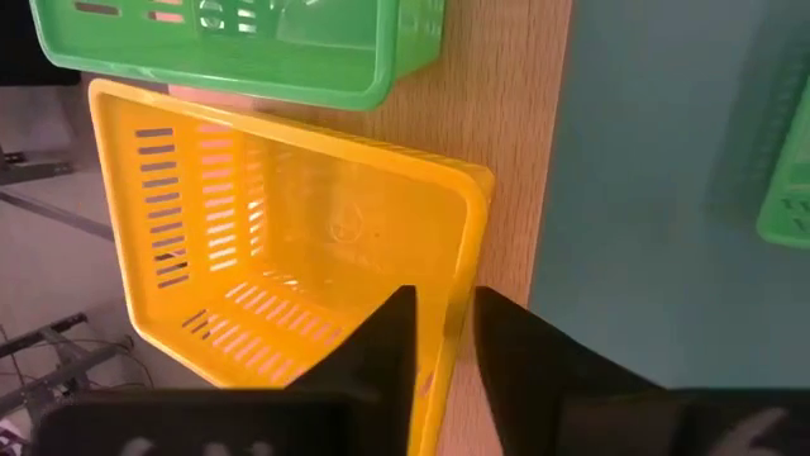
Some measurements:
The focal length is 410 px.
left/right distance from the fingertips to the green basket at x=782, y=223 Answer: 17.9 centimetres right
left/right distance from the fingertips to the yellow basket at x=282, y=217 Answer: 7.6 centimetres left
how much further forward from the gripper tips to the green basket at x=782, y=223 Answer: 9.9 centimetres
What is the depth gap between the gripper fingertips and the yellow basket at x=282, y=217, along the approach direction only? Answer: 10.5 centimetres
